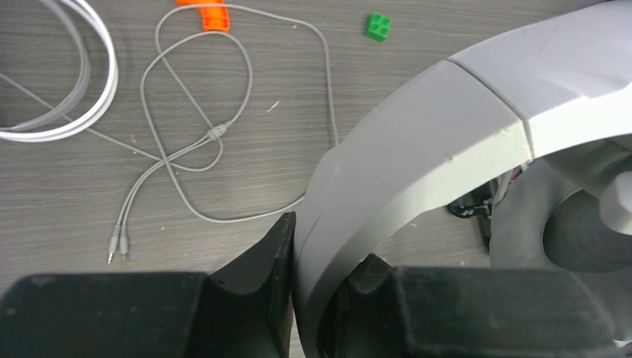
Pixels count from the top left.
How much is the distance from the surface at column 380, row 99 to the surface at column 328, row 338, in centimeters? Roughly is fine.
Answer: About 47 centimeters
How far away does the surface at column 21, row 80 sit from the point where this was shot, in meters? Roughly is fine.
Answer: About 0.37 meters
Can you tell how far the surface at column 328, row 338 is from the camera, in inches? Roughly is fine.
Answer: About 4 inches
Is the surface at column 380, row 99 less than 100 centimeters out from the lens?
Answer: Yep
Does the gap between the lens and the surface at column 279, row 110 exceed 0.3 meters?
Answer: Yep
